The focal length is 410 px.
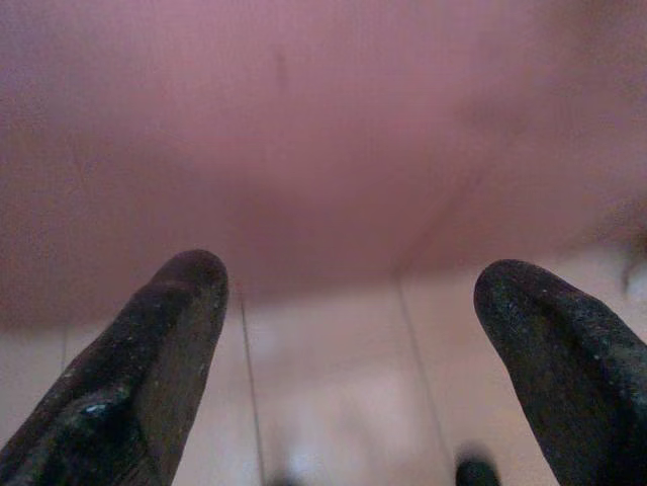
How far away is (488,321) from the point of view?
9.6 cm

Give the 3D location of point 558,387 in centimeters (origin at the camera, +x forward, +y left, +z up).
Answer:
(7.1, -4.1, -2.6)

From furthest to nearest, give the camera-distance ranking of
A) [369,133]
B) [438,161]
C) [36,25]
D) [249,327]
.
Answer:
1. [249,327]
2. [438,161]
3. [369,133]
4. [36,25]

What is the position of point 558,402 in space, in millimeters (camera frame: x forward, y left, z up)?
(71, -41, -28)

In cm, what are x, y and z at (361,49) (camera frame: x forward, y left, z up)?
(24.0, -2.1, 11.3)

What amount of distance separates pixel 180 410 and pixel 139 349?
18 millimetres

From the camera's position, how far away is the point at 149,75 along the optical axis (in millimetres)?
227

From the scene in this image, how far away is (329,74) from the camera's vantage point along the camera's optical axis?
0.252 m

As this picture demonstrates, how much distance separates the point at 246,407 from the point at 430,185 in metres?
0.460

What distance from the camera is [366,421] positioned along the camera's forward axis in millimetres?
661

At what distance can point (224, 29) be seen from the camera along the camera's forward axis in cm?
21.1

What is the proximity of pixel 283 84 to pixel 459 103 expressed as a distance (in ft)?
0.443

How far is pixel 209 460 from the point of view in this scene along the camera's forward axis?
60.6 cm

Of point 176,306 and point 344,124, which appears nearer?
point 176,306

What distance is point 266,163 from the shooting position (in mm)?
320

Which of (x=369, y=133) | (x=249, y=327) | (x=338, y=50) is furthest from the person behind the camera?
(x=249, y=327)

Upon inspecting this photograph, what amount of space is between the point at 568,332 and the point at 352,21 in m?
0.205

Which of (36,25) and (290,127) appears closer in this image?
(36,25)

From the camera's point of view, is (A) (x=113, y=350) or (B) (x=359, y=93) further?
(B) (x=359, y=93)

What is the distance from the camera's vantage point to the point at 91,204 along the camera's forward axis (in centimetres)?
32.2

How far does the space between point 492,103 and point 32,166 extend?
33.1cm

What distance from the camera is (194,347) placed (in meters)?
0.080

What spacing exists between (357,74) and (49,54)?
16.8 cm
